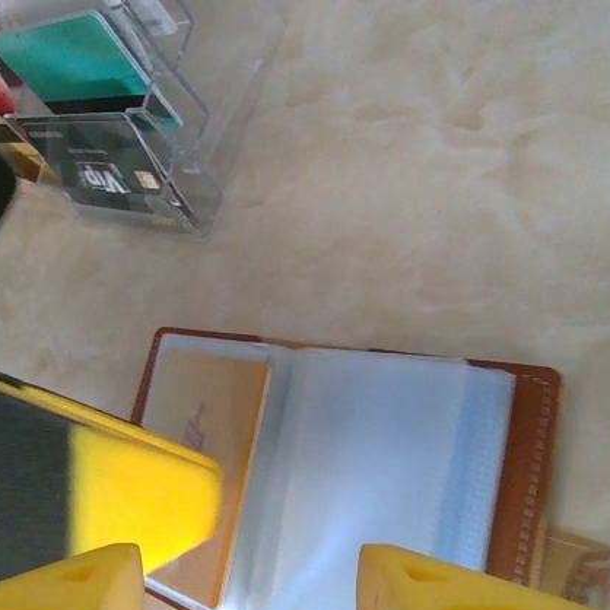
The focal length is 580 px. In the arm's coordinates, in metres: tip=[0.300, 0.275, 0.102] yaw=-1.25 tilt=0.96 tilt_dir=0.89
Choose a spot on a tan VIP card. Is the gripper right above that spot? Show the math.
Tan VIP card: at (205, 397)
Going straight down, the gripper lands at: (444, 559)
Gap right in the picture ≈ -0.080 m
Gap up in the picture ≈ 0.057 m
Picture right, in the arm's axes = (cos(yaw), sin(yaw)) = (cos(-1.25), sin(-1.25)) = (0.315, -0.949)
Picture up, in the arm's axes = (-sin(yaw), cos(yaw)) = (0.949, 0.315)
Move = gap right × picture right + gap up × picture up = -0.080 × (0.315, -0.949) + 0.057 × (0.949, 0.315) = (0.029, 0.094) m
New position = tip + move = (0.300, 0.275) + (0.029, 0.094) = (0.329, 0.369) m
Distance to move = √(0.029² + 0.094²) = 0.098 m
Lined up (within 0.02 m)? 0.098 ≥ 0.02, so no
